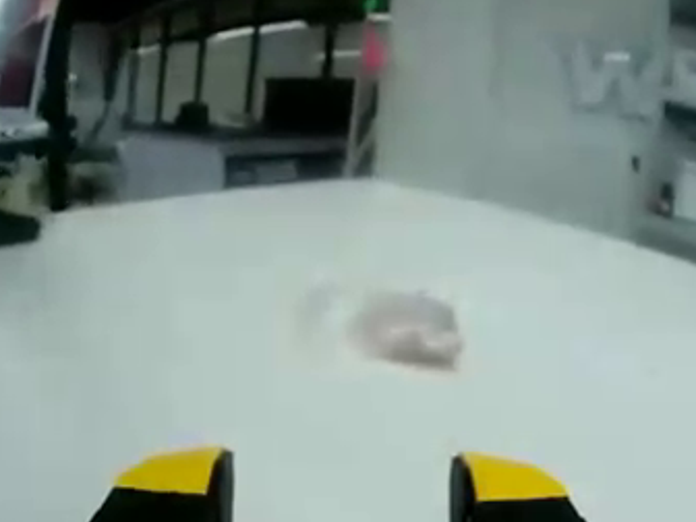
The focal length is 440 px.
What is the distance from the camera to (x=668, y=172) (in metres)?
1.791

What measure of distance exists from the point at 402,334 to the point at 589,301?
275 mm

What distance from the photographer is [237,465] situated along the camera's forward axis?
188 millimetres

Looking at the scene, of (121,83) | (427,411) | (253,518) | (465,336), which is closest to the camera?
(253,518)

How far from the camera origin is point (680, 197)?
1.659m

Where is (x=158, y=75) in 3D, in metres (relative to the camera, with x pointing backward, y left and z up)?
(-4.514, 2.222, 2.191)

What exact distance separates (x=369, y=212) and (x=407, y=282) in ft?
1.072

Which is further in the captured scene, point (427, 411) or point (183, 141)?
point (183, 141)

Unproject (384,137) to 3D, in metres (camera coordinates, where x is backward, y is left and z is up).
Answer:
(-2.699, -0.233, 0.777)

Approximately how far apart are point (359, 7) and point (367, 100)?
4.116 feet

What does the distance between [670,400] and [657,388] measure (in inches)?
0.71

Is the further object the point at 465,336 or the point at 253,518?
the point at 465,336

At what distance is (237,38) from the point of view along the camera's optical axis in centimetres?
386.8

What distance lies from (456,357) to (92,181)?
10.007ft

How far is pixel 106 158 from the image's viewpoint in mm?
2533

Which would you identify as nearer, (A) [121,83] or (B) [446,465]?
(B) [446,465]

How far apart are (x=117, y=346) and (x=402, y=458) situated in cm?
19.7

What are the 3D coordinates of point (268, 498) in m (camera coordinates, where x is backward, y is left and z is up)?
(-0.172, 0.034, -0.105)

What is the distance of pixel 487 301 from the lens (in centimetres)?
42.0

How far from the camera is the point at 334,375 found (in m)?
0.273

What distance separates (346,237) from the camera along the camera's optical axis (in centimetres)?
57.8

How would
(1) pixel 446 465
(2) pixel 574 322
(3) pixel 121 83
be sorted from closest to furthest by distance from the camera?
(1) pixel 446 465 → (2) pixel 574 322 → (3) pixel 121 83

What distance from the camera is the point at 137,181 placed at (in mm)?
2410
